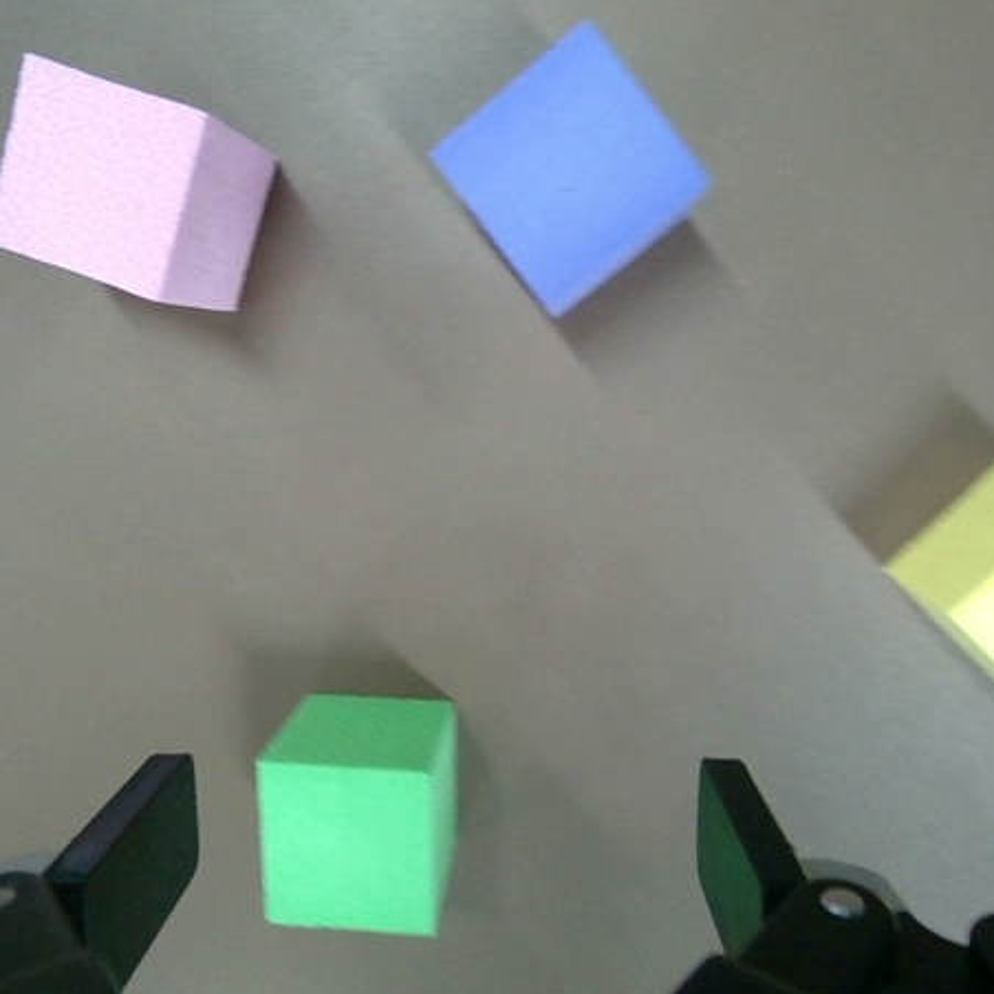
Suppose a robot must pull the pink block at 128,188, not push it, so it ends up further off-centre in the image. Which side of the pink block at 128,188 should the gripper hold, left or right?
left
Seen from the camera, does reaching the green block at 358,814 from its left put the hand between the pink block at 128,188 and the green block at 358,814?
yes
